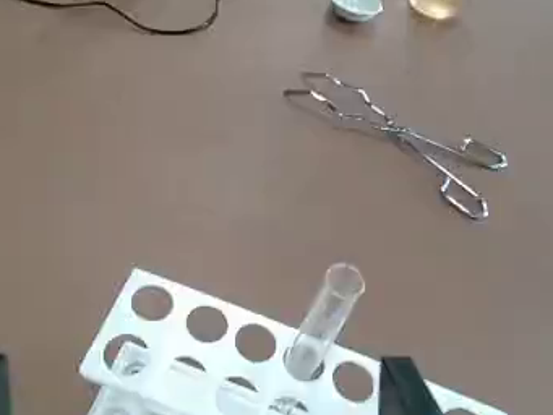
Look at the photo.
### Give a pixel on a rack, and its distance along the optical axis in millimetres.
(198,397), 315 millimetres

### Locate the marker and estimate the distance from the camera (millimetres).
marker not found

